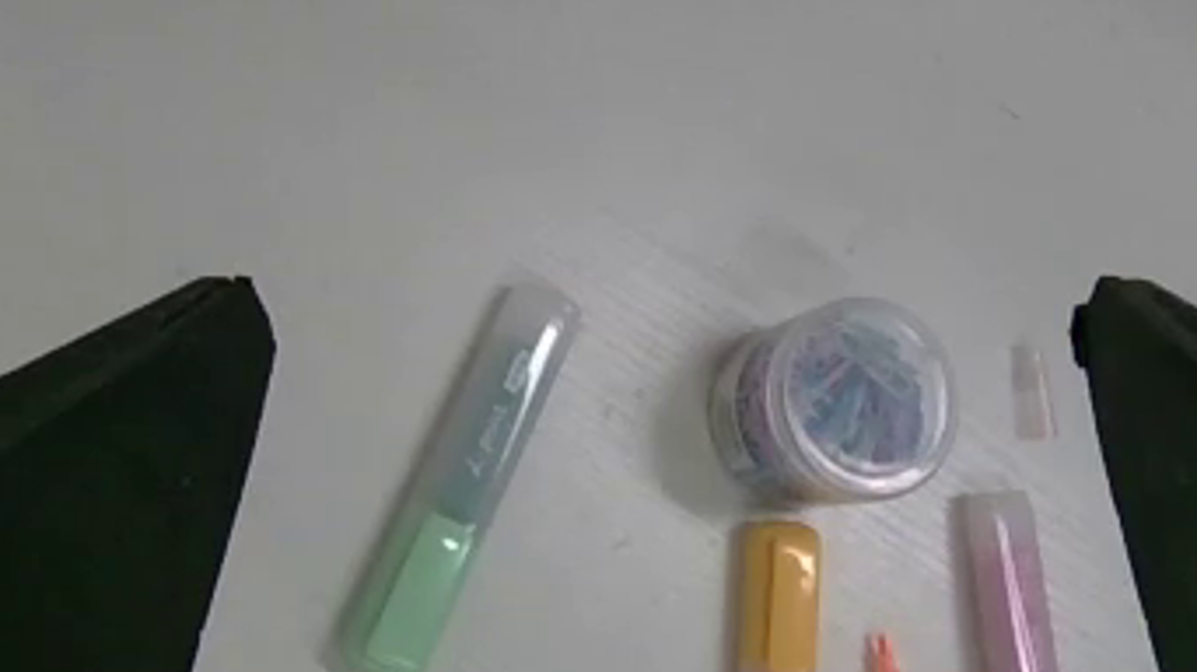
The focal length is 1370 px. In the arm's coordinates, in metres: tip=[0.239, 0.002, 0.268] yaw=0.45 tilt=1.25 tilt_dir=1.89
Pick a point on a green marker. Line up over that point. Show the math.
Green marker: pixel (456, 488)
Where the gripper would land: (361, 503)
Gap right in the image ≈ 0.024 m
Gap up in the image ≈ 0.004 m
Image right, in the arm's axes = (cos(yaw), sin(yaw)) = (cos(0.45), sin(0.45)) = (0.900, 0.435)
Image up, in the arm's axes = (-sin(yaw), cos(yaw)) = (-0.435, 0.900)
Move = gap right × image right + gap up × image up = 0.024 × (0.900, 0.435) + 0.004 × (-0.435, 0.900) = (0.020, 0.014) m
Goal = tip + move = (0.239, 0.002) + (0.020, 0.014) = (0.259, 0.016) m
Distance to move = √(0.020² + 0.014²) = 0.024 m
Lined up to begin with (within 0.02 m)? 0.024 ≥ 0.02, so no
